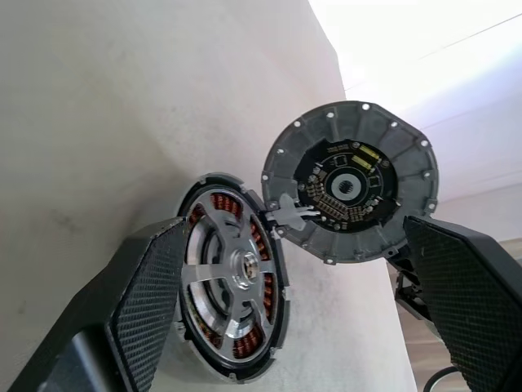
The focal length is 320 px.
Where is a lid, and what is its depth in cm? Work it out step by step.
Location: (351, 163)
Opposite edges: (309, 252), (391, 114)
Apparent span = √((391 - 309)² + (252 - 114)²) = 161 px
Physical span ≈ 7.9 cm
Distance = focal length × physical span / apparent span = 320 × 7.9 / 161 = 15.7 cm
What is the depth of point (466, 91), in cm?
89.9
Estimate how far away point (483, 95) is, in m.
0.89
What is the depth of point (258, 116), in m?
0.29
